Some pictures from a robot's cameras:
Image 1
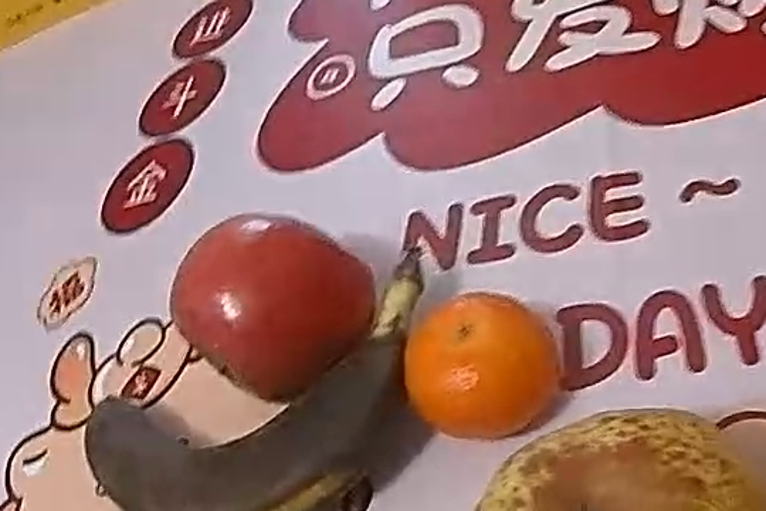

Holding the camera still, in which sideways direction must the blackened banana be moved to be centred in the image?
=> Right
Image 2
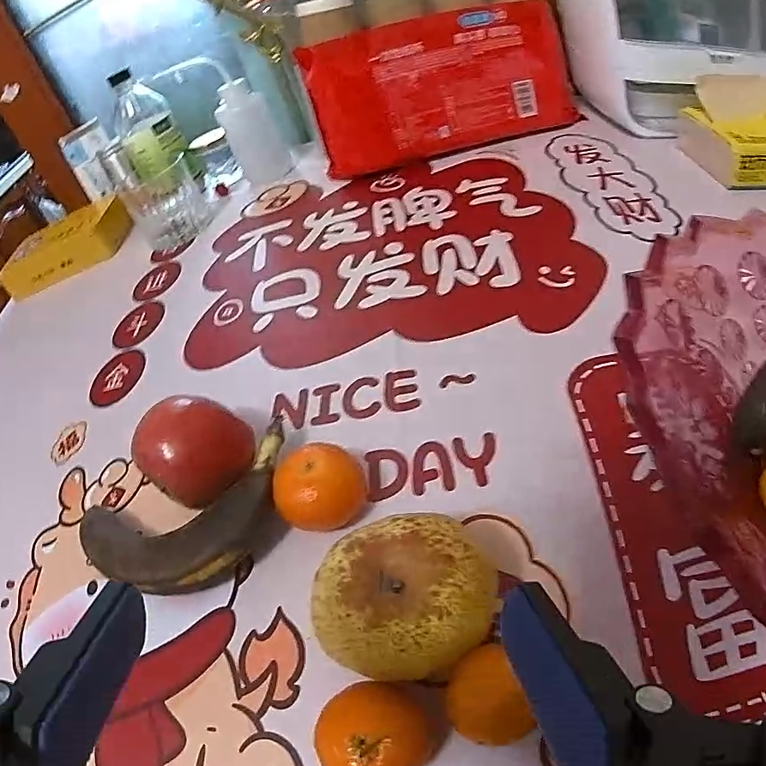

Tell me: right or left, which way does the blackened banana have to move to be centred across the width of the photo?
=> Right
